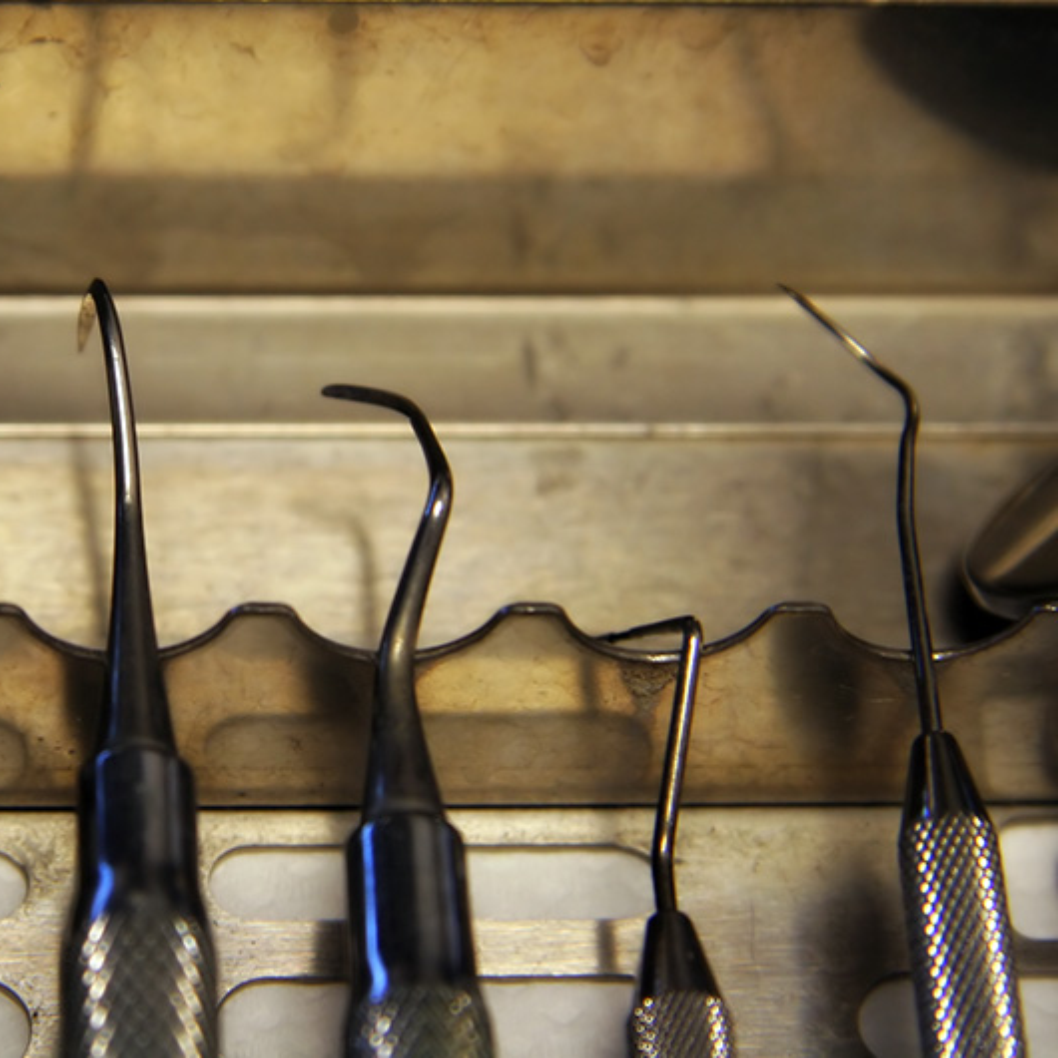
the ribbed metal handle at column 961, row 937 / the spot at column 260, row 186 distance: 2.9 inches.
the spot at column 242, row 90 depth from viewpoint: 6.8 inches.
depth reading for the ribbed metal handle at column 961, row 937: 6.0 inches.
